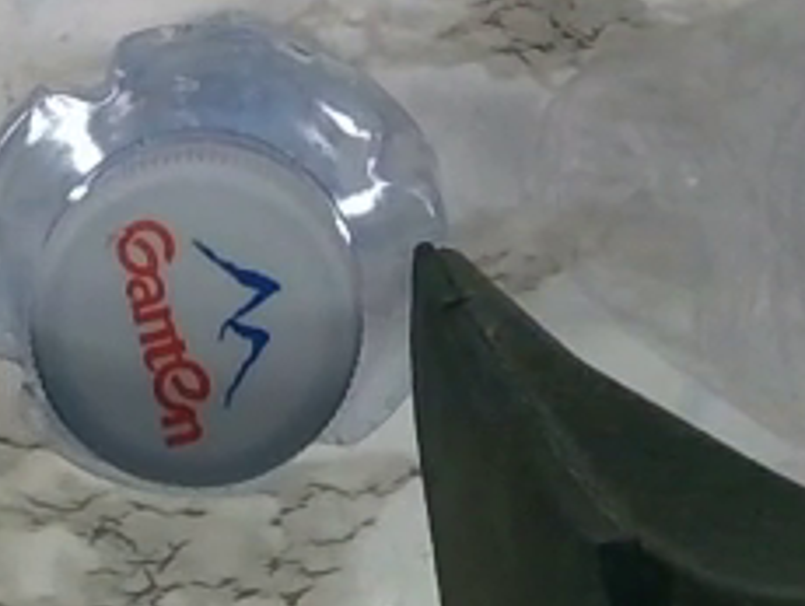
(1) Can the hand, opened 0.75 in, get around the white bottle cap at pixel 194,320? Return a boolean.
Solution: False
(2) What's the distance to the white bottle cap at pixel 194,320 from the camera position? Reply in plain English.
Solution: In this image, the depth of the white bottle cap at pixel 194,320 is roughly 5.0 in.
